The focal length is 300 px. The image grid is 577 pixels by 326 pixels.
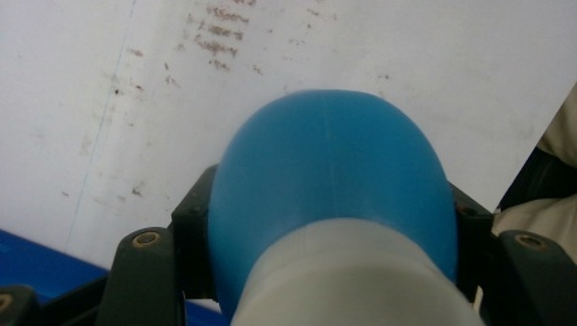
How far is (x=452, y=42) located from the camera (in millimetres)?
210

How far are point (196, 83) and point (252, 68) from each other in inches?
1.66

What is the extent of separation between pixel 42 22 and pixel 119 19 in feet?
0.178

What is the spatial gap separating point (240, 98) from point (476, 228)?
17.5cm

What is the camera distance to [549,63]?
0.212m

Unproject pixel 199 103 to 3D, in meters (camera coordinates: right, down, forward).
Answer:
(-0.066, -0.044, 0.217)

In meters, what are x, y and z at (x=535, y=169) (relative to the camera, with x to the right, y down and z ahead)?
(0.367, 0.008, 0.435)

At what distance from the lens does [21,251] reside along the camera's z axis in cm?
23.1

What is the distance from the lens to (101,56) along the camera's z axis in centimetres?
21.1

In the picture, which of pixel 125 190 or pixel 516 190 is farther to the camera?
pixel 516 190

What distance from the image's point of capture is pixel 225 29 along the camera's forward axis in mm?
207

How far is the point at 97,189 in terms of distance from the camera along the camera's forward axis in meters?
0.231

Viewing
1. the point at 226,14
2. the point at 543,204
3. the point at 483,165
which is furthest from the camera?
the point at 543,204

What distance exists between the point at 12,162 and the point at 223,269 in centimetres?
25.5

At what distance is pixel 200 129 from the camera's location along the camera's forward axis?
0.220 m

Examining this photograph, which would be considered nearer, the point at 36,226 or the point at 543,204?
the point at 36,226

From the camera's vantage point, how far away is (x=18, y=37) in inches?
8.25
